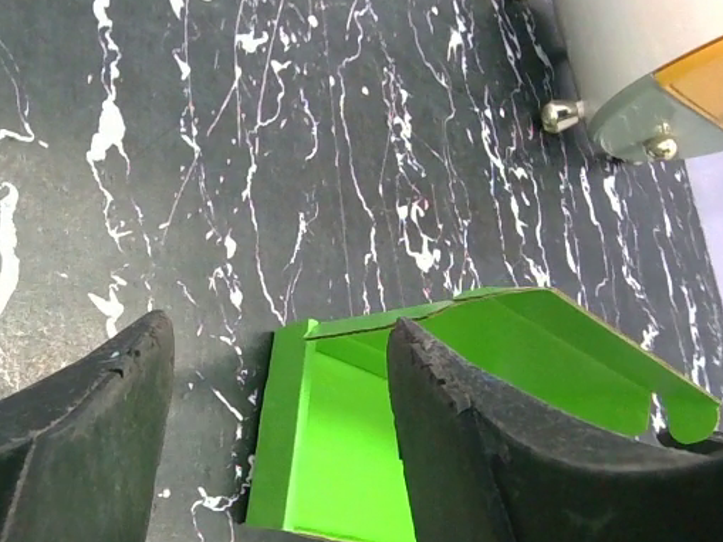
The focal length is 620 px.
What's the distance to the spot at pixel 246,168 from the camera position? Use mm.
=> About 276 mm from the camera.
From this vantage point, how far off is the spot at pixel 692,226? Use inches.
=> Close to 28.8 in.
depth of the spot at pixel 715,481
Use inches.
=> 1.7 in from the camera.
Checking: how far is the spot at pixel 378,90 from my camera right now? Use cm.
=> 36.6 cm.
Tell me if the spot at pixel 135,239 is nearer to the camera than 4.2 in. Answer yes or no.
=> no
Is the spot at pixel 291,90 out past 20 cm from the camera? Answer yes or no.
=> yes
